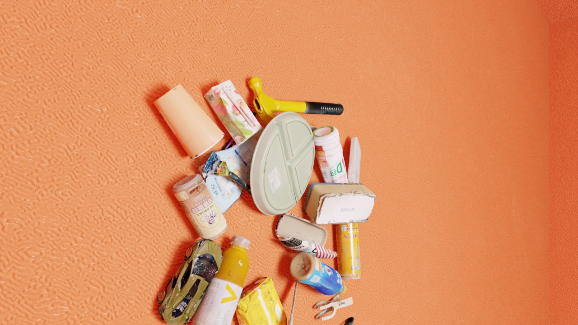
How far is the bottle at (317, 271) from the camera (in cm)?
95.5
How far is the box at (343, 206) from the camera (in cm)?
99.5
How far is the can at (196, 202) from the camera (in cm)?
76.6
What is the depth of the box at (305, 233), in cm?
94.2
